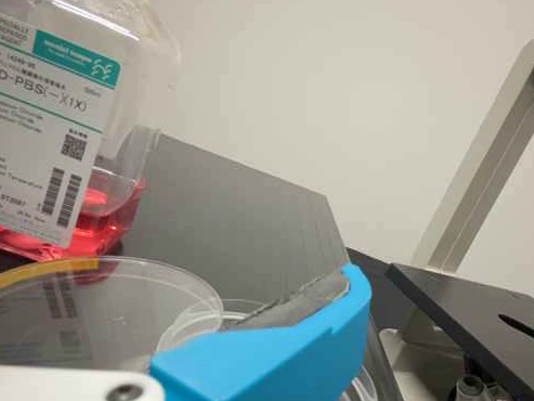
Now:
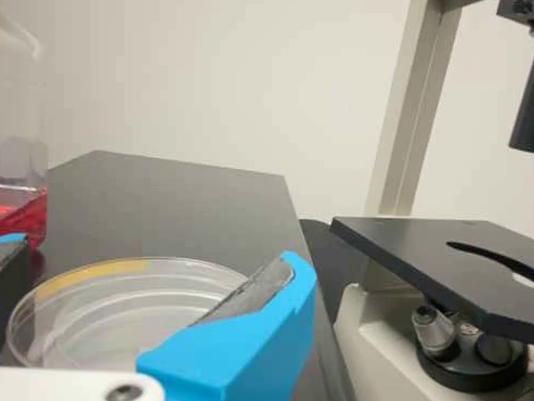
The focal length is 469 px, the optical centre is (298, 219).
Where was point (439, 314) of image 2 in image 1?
[485, 388]
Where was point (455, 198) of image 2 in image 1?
hidden
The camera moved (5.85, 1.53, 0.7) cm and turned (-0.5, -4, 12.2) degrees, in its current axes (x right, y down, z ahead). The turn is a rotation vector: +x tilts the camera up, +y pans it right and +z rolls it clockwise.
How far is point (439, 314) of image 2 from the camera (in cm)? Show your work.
In image 1: (485, 388)
Lens distortion: small
Corrected for the turn = (485, 388) rotated by (0.5, 4, -12.2) degrees = (556, 341)
Parallax in x = 556 - 439 = 117 px
Pixels from centre = 556 - 298 = 258 px
Depth = (focal length * move right - pixels from centre * move ahead) / parallax = (469 * 5.85 - 258 * 0.7) / 117 = (2743.65 - 180.6) / 117 = 2563.05 / 117 = 21.9 cm
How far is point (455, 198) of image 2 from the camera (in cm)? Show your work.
In image 1: hidden, so can't triangulate
Estimated depth ~ 85.9 cm
